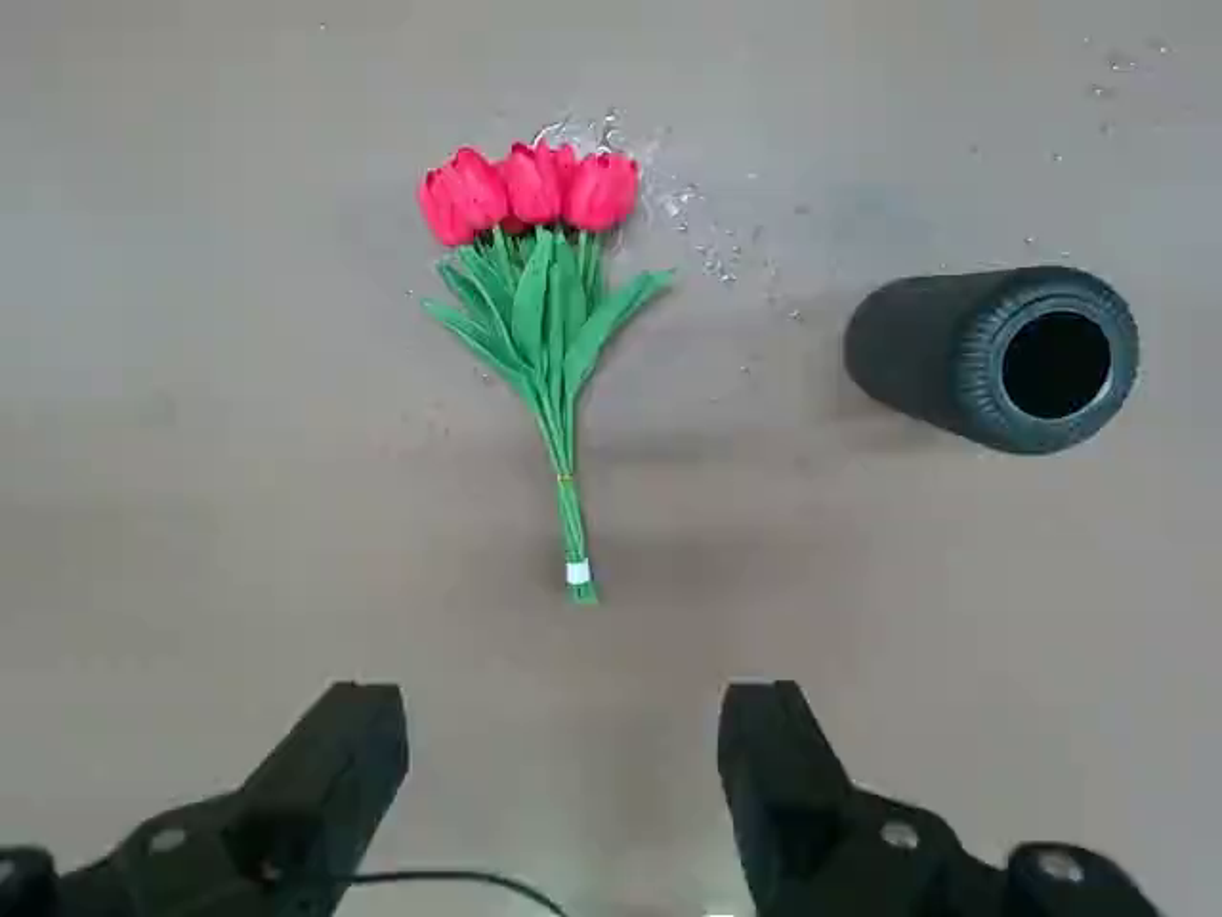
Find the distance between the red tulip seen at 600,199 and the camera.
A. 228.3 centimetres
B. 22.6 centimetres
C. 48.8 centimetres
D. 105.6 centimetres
C
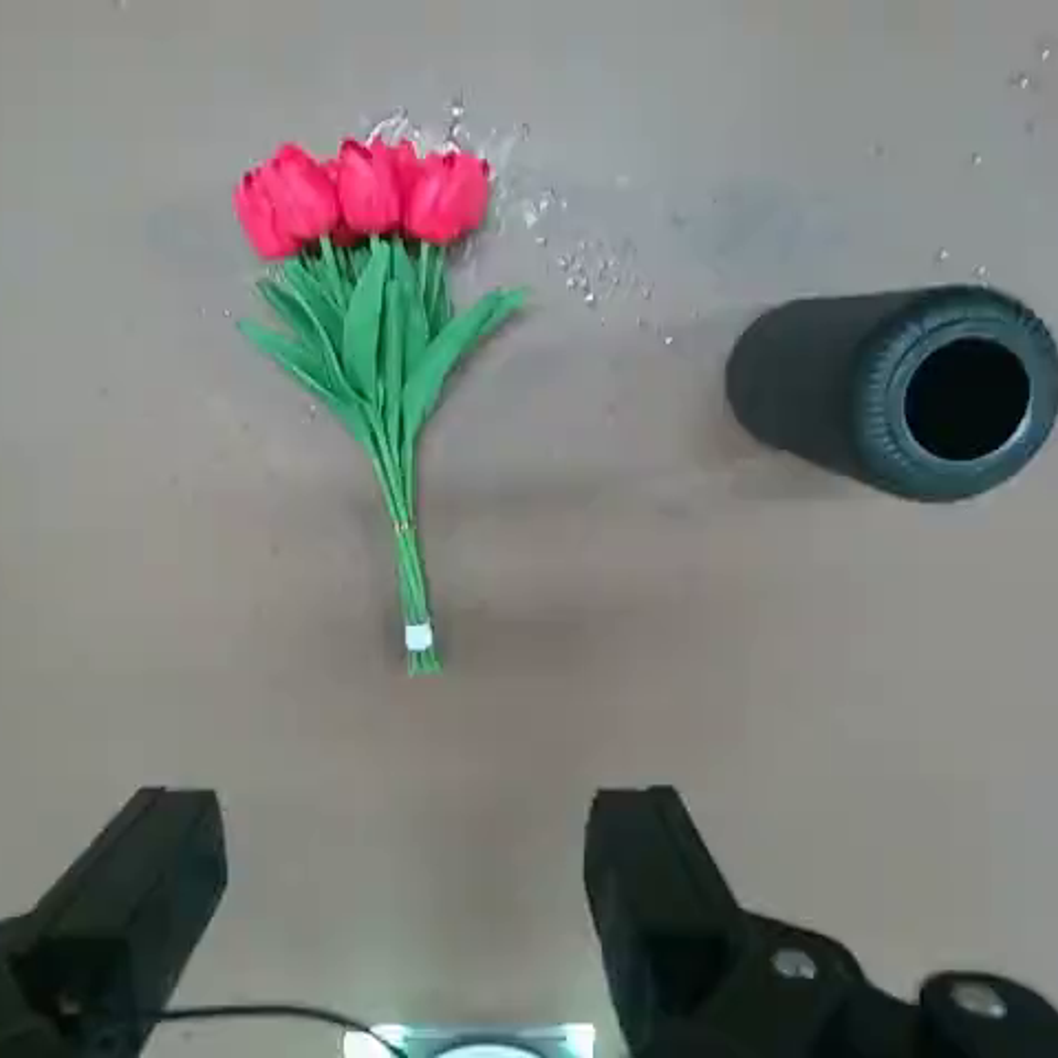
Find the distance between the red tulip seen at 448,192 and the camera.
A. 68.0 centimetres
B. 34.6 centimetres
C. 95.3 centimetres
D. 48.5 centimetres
D
